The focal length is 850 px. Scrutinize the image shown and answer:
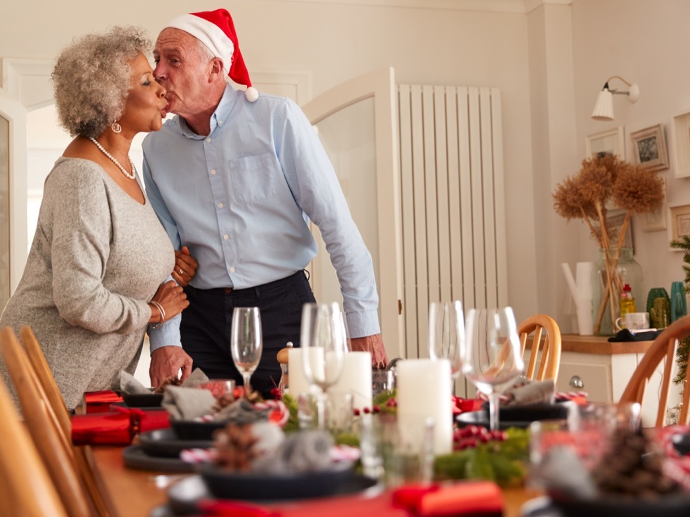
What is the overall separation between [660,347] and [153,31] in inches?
131

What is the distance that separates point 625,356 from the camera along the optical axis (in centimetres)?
351

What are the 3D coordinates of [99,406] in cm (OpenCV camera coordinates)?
(-52, 31, 182)

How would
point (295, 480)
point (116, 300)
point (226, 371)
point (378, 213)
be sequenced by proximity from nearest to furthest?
point (295, 480), point (116, 300), point (226, 371), point (378, 213)

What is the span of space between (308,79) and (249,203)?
2147mm

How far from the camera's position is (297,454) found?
0.83 meters

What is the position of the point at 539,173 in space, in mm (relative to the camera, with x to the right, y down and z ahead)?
(1102, -483, 4817)

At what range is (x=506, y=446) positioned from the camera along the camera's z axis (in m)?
1.04

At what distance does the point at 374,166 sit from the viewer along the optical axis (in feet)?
13.0

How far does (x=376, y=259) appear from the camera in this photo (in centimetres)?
404

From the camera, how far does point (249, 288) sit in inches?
98.4

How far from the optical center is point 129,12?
429 centimetres

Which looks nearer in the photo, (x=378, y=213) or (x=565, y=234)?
(x=378, y=213)

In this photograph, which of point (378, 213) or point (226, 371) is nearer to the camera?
point (226, 371)

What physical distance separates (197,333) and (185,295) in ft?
0.45

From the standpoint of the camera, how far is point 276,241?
2.55 meters

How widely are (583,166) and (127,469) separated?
347 centimetres

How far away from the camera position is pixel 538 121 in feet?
15.9

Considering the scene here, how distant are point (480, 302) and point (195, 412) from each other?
3589 millimetres

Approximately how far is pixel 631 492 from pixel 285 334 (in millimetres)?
1820

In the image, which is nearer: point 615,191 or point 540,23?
point 615,191

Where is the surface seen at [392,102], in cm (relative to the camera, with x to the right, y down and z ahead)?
(22, -71, 385)

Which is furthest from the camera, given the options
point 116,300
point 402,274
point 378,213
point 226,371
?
point 402,274
